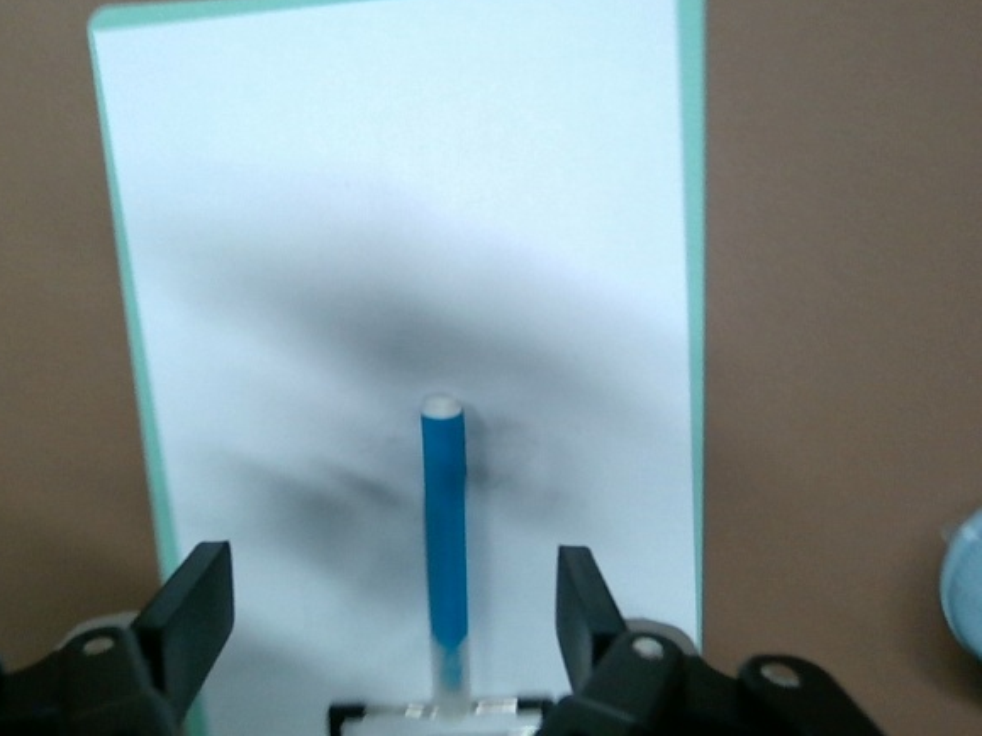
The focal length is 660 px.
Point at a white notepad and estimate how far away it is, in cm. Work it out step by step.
Pixel: (392, 194)
Opposite edges: (136, 376), (702, 331)
Span in the image = √((702 - 136)² + (376 - 331)²) = 568 px
True span ≈ 22.1 cm
Distance from the camera = focal length · true span / span in the image = 660 · 22.1 / 568 = 25.7 cm
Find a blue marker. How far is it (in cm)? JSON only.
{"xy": [441, 412], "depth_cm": 25.4}
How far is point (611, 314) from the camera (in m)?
0.249
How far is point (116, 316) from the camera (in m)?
0.256
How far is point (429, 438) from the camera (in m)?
0.250
